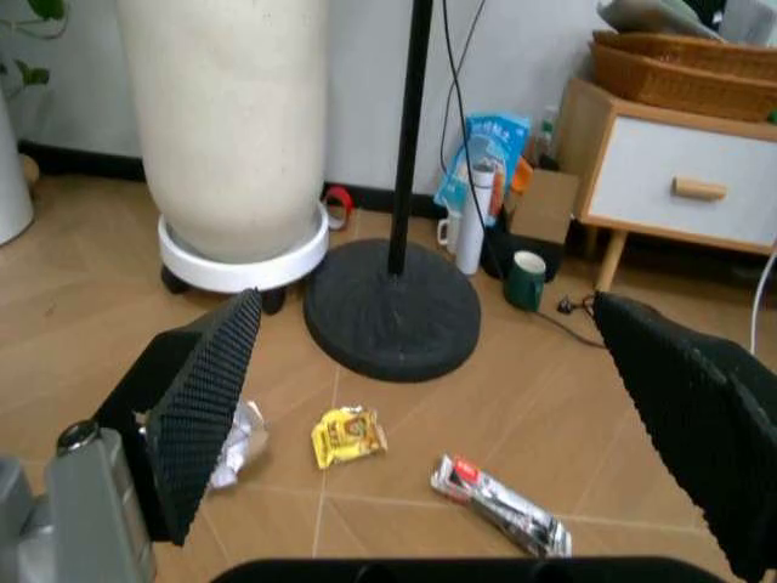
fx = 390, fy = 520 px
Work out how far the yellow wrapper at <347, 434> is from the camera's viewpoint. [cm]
69.4

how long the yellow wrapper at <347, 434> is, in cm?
11.9

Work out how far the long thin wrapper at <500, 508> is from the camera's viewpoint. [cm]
60.6

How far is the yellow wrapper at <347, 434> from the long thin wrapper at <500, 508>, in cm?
26.8

